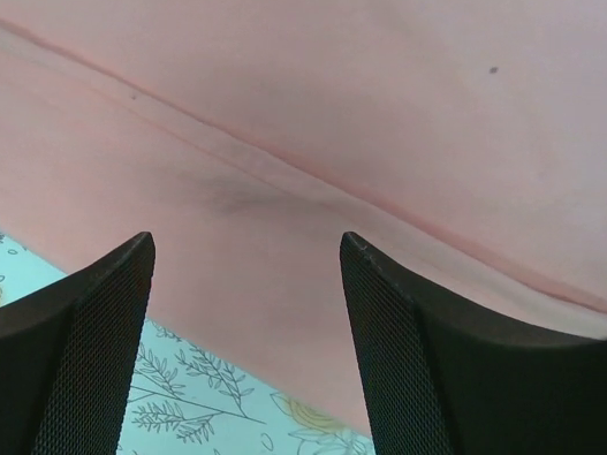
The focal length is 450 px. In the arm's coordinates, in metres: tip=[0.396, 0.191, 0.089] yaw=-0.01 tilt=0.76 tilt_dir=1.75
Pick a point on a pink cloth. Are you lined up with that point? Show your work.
Pink cloth: pixel (371, 68)
Where the gripper would land if lowered straight down: (276, 202)
Error right in the image ≈ 0.044 m
Error up in the image ≈ 0.064 m
Image right, in the arm's axes = (cos(yaw), sin(yaw)) = (cos(-0.01), sin(-0.01)) = (1.000, -0.010)
Image up, in the arm's axes = (-sin(yaw), cos(yaw)) = (0.010, 1.000)
Move = error right × image right + error up × image up = 0.044 × (1.000, -0.010) + 0.064 × (0.010, 1.000) = (0.045, 0.064) m
Target = tip + move = (0.396, 0.191) + (0.045, 0.064) = (0.441, 0.255) m
Distance to move = √(0.045² + 0.064²) = 0.078 m
Lined up (within 0.02 m)? 0.078 ≥ 0.02, so no
